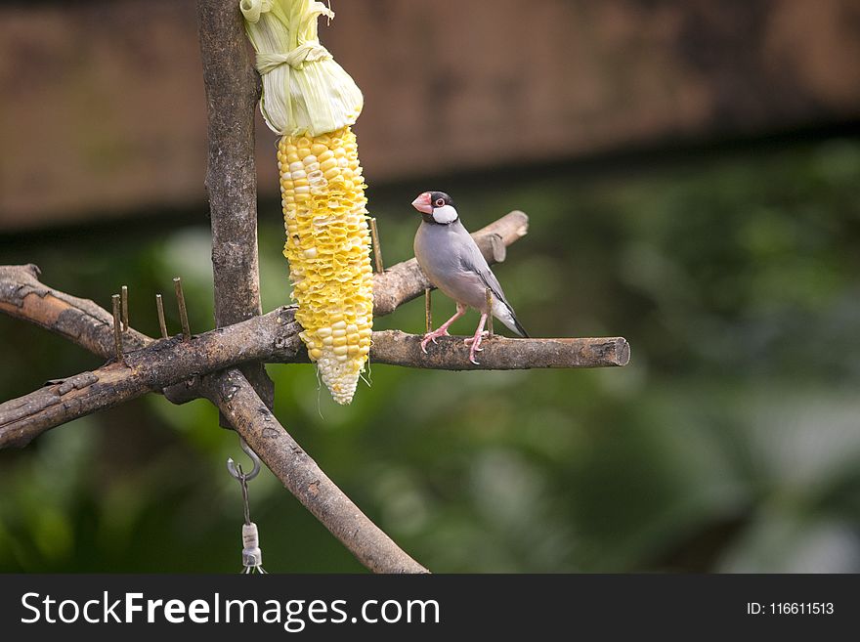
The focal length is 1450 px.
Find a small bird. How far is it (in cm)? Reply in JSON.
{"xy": [457, 268], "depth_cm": 96.1}
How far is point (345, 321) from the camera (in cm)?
95.7
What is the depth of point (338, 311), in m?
0.956
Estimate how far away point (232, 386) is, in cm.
94.0
